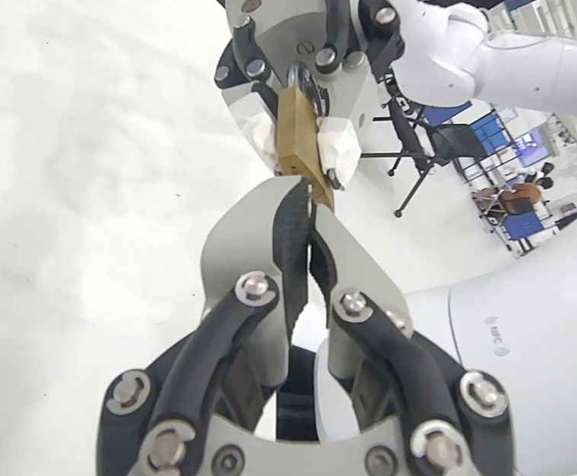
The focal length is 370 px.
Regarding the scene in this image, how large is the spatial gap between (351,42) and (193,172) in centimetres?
27.8

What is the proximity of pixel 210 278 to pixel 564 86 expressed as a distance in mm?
496

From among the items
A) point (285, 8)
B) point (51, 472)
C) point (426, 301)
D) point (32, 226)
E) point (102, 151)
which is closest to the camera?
point (285, 8)

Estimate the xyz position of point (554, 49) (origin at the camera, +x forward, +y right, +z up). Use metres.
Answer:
(0.378, 0.312, 0.220)

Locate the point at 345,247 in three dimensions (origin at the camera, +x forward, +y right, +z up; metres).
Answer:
(0.106, 0.017, -0.003)

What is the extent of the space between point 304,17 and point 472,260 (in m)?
4.55

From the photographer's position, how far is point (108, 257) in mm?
281

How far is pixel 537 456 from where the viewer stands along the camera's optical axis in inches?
12.42

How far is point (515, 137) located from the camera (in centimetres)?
462.0

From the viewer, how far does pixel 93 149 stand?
0.31 metres

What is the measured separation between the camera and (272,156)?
0.14 meters

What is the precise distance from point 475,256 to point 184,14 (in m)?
4.53

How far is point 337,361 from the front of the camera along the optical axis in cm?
8.9

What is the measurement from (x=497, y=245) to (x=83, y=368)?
543.9 centimetres

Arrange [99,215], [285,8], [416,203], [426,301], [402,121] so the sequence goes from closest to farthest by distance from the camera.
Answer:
[285,8], [99,215], [426,301], [402,121], [416,203]

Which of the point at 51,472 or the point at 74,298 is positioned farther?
the point at 74,298

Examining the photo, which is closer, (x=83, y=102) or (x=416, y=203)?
(x=83, y=102)

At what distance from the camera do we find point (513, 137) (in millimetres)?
4602

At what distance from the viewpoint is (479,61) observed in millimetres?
395

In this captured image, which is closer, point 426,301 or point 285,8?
point 285,8

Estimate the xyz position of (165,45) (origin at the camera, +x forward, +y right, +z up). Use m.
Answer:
(0.438, -0.153, 0.237)

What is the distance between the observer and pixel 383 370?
0.242 ft

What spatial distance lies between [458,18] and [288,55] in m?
0.33
